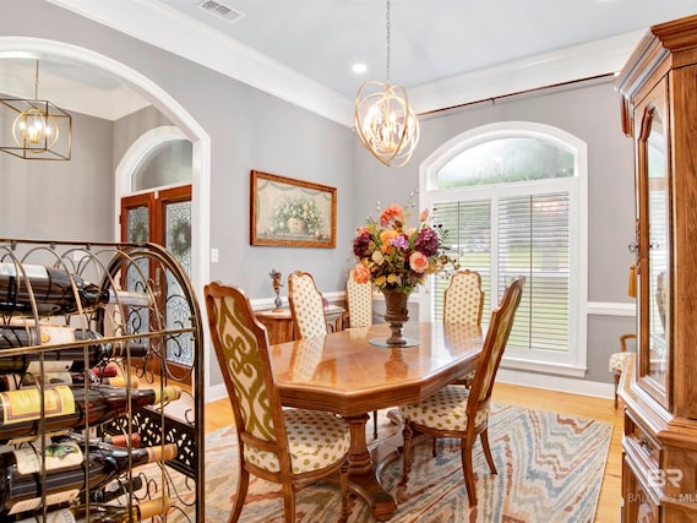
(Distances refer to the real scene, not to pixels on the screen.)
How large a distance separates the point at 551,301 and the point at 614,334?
0.56 meters

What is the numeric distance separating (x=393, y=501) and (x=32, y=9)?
3.48 metres

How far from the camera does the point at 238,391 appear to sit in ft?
5.75

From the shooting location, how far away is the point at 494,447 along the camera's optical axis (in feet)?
9.13

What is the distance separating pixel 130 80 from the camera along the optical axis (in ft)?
10.3

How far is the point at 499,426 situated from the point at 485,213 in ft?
7.23

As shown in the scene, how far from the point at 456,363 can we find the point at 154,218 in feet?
12.3

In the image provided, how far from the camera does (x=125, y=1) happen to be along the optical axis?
305 centimetres

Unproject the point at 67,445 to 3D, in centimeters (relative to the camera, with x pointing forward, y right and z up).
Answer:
(85, -56, -36)

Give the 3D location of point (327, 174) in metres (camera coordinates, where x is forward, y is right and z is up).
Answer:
(5.03, -0.24, 1.01)

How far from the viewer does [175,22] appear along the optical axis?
336 cm

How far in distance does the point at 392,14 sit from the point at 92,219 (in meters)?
3.91

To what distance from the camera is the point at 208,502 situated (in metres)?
2.11

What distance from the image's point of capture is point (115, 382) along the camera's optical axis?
3.49 feet

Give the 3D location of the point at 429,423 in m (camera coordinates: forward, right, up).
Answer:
(2.18, 0.40, -0.81)

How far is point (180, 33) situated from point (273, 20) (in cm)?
75

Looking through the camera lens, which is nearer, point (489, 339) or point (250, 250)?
point (489, 339)

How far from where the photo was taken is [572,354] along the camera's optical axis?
404 centimetres

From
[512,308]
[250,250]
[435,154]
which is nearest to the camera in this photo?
[512,308]

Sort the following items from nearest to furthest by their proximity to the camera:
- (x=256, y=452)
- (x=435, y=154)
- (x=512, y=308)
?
(x=256, y=452) < (x=512, y=308) < (x=435, y=154)

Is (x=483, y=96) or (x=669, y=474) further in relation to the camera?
(x=483, y=96)

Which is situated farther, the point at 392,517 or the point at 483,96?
the point at 483,96

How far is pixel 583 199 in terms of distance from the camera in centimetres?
396
